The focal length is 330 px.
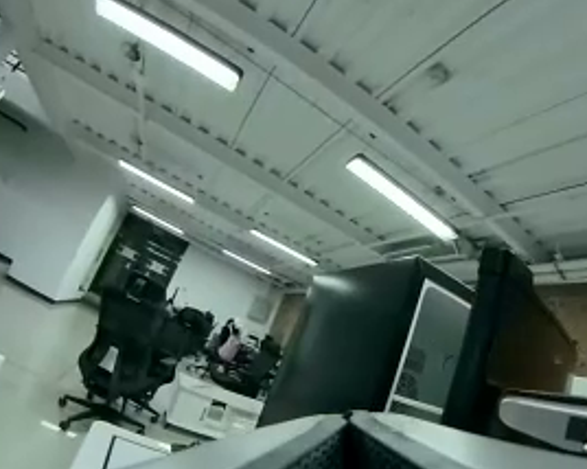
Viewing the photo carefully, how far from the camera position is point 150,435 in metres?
2.329

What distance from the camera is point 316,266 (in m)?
4.966

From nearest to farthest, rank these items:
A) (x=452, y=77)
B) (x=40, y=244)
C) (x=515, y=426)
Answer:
1. (x=515, y=426)
2. (x=452, y=77)
3. (x=40, y=244)

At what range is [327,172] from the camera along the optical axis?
3486mm

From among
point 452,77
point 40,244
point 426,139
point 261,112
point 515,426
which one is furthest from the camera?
point 40,244

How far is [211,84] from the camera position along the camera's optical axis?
2915 mm

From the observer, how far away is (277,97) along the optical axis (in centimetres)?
271.7

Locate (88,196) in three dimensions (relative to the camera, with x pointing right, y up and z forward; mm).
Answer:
(-3223, 617, 4904)

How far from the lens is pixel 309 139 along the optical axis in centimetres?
307.4

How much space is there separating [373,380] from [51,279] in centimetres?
574.3

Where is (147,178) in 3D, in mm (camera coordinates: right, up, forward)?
(-2225, 854, 4930)

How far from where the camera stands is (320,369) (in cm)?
49.7

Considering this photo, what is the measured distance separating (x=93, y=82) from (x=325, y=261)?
12.703 feet

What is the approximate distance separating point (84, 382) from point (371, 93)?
284.3cm

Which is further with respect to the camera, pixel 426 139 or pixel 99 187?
pixel 99 187

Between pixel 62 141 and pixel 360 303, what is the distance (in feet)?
19.708

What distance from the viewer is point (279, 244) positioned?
498.9cm

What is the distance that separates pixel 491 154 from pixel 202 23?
2373 millimetres

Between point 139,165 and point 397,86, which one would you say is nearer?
point 397,86

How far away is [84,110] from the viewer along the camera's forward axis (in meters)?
4.206

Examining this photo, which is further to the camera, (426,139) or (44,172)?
(44,172)

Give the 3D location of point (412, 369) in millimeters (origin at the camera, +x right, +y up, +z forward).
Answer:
(236, -273, 604)

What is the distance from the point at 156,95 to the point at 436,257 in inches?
140.64
